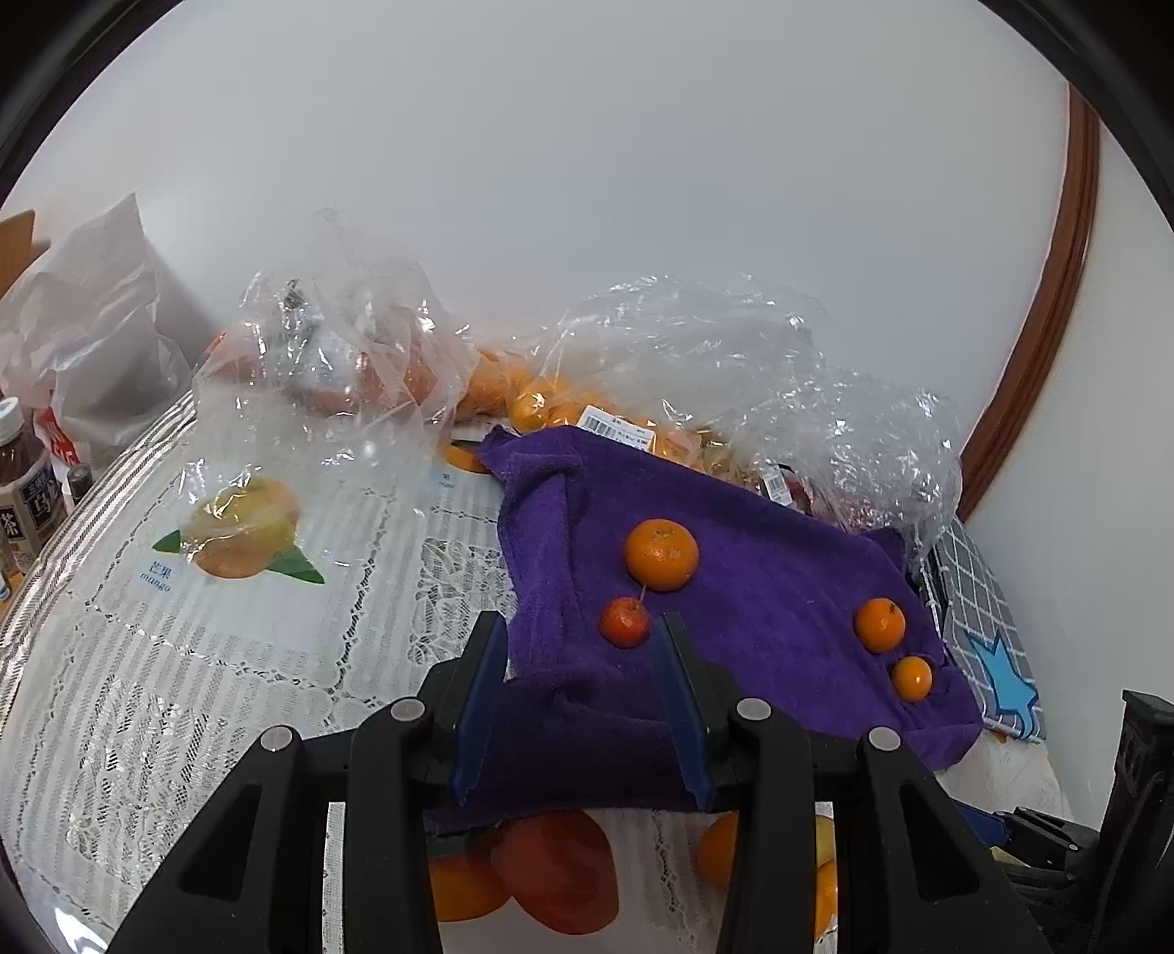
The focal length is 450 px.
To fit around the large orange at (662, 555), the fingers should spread 4.1 cm.
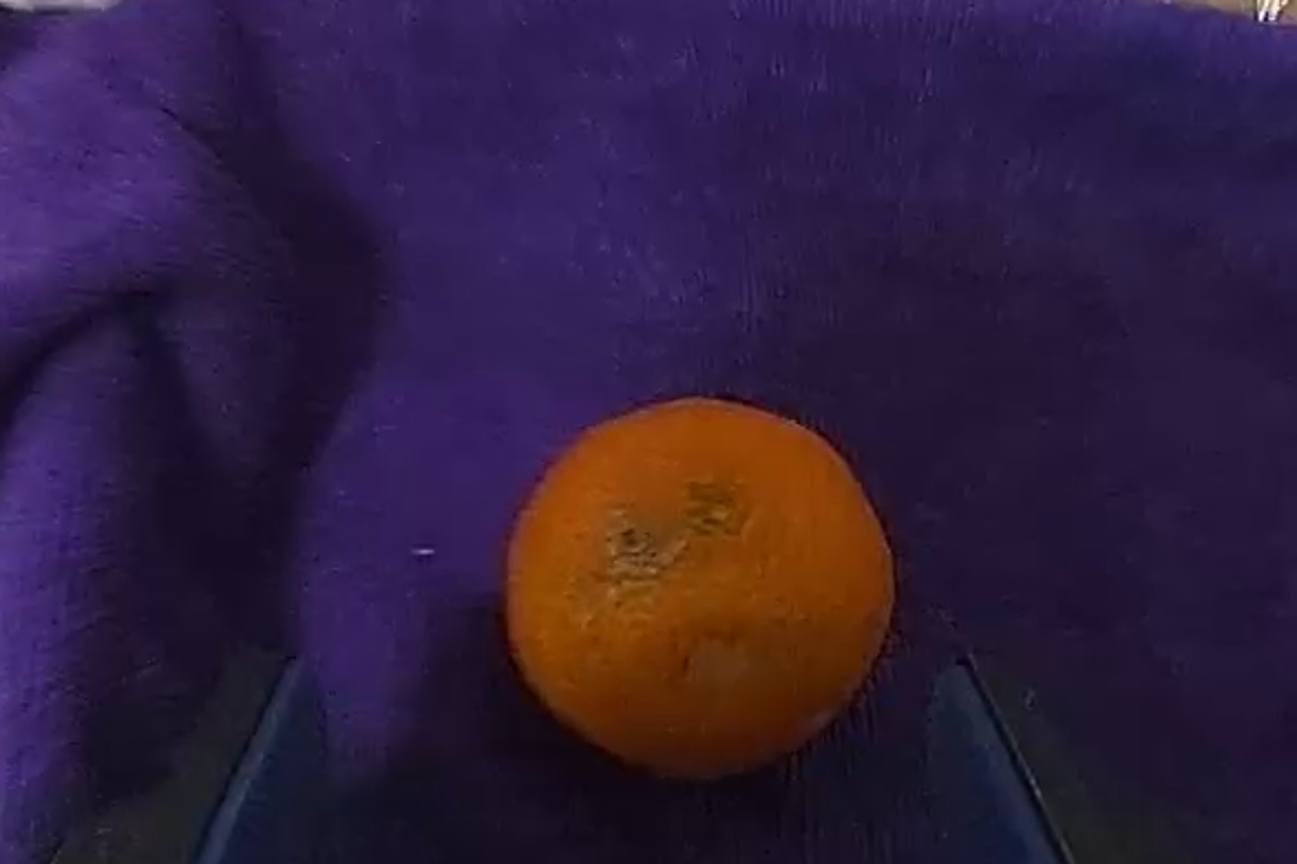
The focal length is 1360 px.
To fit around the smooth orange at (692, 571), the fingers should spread 4.1 cm.
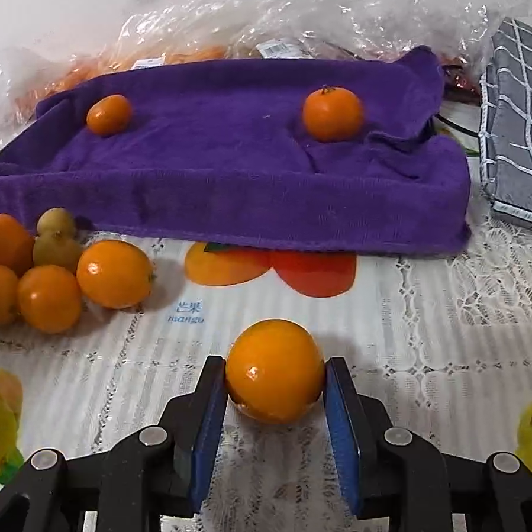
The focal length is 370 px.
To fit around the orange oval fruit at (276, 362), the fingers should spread 3.0 cm.
